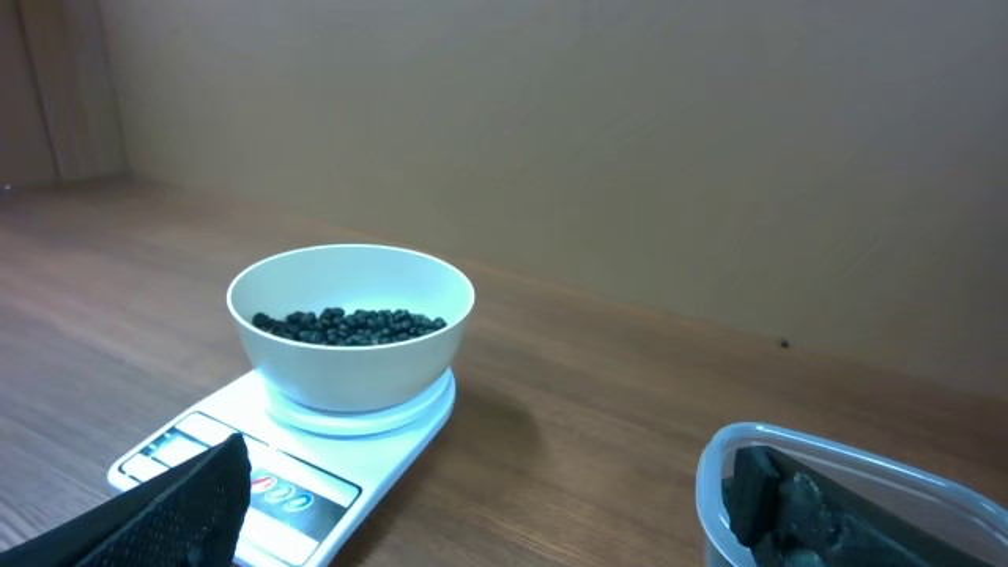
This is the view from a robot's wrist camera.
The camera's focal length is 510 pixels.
In reality, the bowl is 13.3cm wide.
When the bowl and the tub are compared by camera distance, the farther is the bowl.
